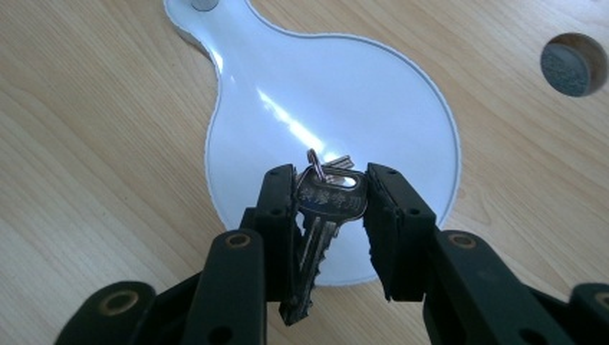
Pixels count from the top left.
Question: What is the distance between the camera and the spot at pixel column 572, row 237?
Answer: It's roughly 21.2 cm from the lens.

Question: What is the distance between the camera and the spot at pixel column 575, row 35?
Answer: It's roughly 23.1 cm from the lens.

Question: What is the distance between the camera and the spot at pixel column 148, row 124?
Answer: It's roughly 22.2 cm from the lens.

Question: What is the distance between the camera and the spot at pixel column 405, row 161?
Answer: It's roughly 21.0 cm from the lens.

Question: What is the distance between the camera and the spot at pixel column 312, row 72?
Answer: It's roughly 21.9 cm from the lens.

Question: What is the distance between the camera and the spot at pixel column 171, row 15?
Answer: It's roughly 22.5 cm from the lens.

